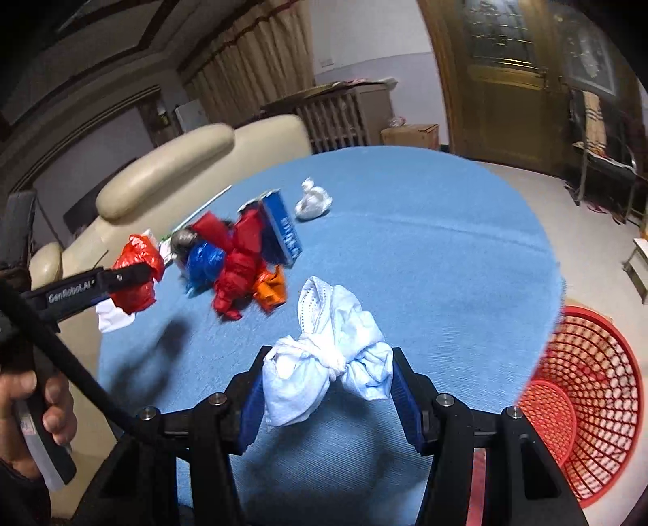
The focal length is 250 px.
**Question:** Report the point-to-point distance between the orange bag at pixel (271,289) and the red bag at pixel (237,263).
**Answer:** 46 millimetres

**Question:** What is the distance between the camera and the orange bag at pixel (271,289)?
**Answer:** 261 millimetres

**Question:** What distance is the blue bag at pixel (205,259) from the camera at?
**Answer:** 286 millimetres

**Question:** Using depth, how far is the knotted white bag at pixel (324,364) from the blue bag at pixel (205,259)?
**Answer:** 246 millimetres

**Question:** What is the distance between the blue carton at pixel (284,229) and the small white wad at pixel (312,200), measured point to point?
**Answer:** 104 millimetres

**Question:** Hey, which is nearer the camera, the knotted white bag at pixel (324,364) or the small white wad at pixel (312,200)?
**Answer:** the knotted white bag

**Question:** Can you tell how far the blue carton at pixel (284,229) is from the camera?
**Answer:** 290 millimetres

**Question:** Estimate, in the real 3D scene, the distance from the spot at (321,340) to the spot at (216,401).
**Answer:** 56 millimetres

